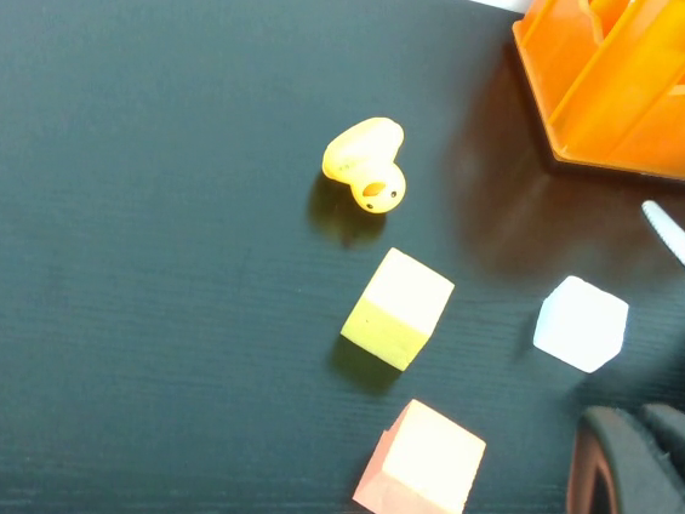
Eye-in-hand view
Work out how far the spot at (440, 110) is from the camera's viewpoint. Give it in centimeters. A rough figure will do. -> Roughly 49 centimeters.
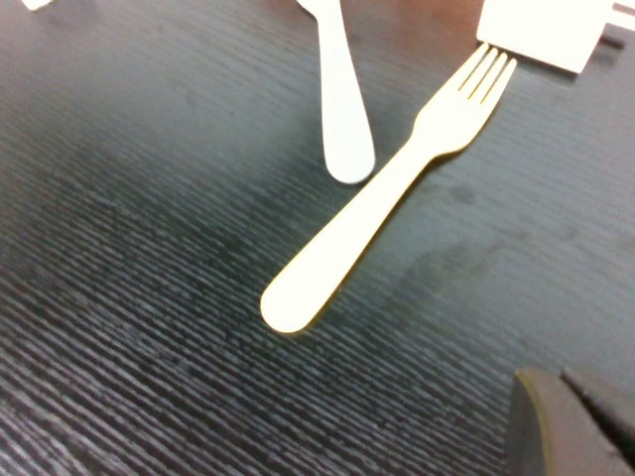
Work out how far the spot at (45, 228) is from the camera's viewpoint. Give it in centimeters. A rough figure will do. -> Roughly 29 centimeters.
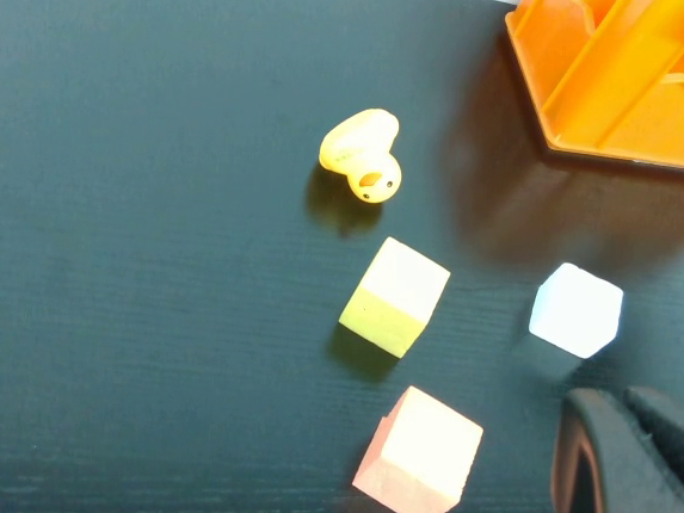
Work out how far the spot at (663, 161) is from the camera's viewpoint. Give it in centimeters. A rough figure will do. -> Roughly 51 centimeters.
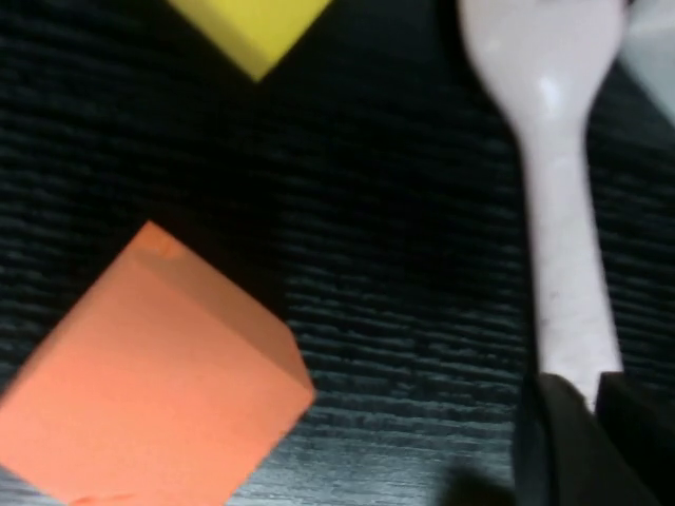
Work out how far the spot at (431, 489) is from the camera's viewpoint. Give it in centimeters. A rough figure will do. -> Roughly 15 centimeters.
